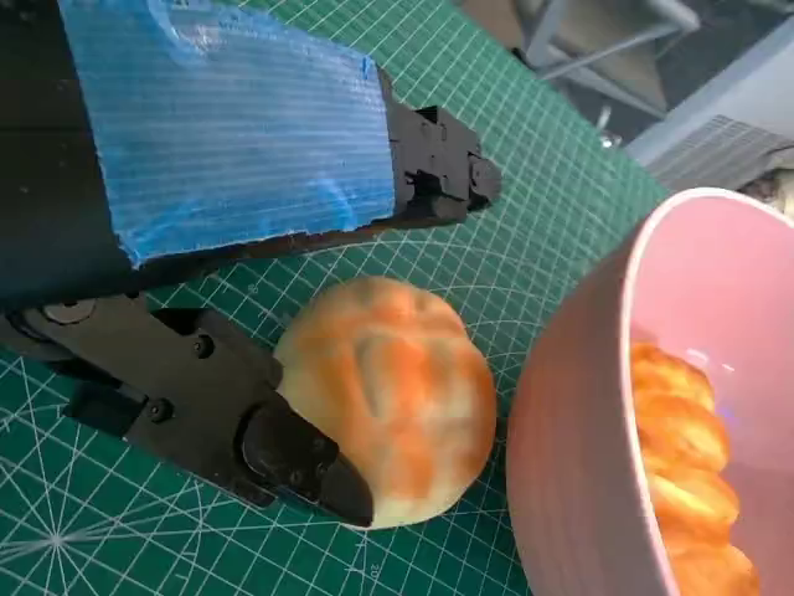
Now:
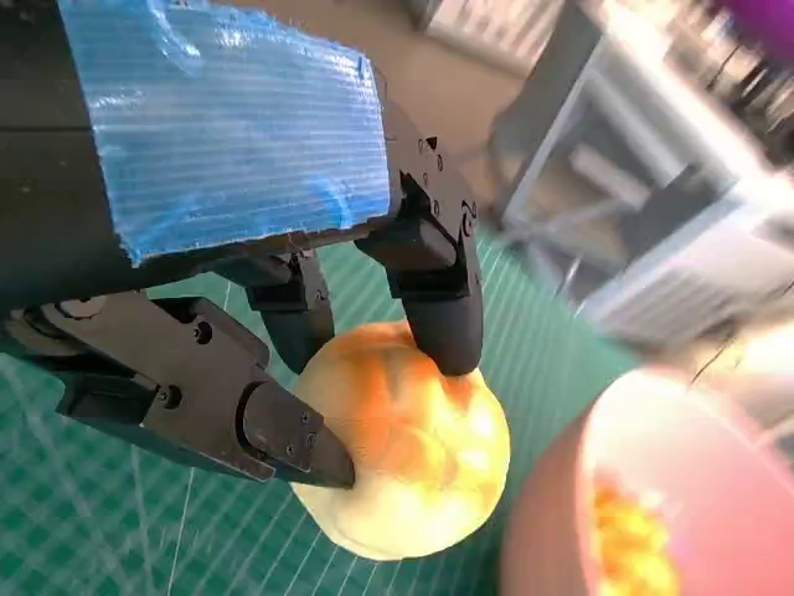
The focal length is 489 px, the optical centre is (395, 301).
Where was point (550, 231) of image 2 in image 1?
[579, 73]
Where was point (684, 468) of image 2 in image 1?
[743, 318]
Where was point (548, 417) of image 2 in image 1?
[571, 266]
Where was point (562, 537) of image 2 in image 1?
[586, 407]
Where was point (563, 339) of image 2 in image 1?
[593, 175]
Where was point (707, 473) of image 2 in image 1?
[774, 323]
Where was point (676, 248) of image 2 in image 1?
[727, 87]
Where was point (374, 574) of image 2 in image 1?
hidden
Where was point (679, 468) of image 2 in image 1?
[736, 318]
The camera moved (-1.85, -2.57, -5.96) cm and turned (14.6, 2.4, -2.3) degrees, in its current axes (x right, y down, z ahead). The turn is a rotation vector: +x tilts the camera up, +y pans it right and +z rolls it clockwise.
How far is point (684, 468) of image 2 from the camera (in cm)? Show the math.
Match in image 1: (743, 318)
Lens distortion: small
Corrected for the turn = (743, 318) rotated by (-14.6, -2.4, 2.3) degrees = (724, 458)
Shift in x = 724 - 684 = 40 px
Pixels from centre = 724 - 395 = 329 px
Depth = (focal length * move right - pixels from centre * move ahead) / shift = (489 * (-1.85) - 329 * (-5.96)) / 40 = (-904.65 - (-1960.84)) / 40 = 1056.19 / 40 = 26.4 cm
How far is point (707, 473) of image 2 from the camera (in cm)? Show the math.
Match in image 1: (774, 323)
Lens distortion: small
Corrected for the turn = (774, 323) rotated by (-14.6, -2.4, 2.3) degrees = (756, 465)
Shift in x = 756 - 707 = 49 px
Pixels from centre = 756 - 395 = 361 px
Depth = (focal length * move right - pixels from centre * move ahead) / shift = (489 * (-1.85) - 361 * (-5.96)) / 49 = (-904.65 - (-2151.56)) / 49 = 1246.91 / 49 = 25.4 cm
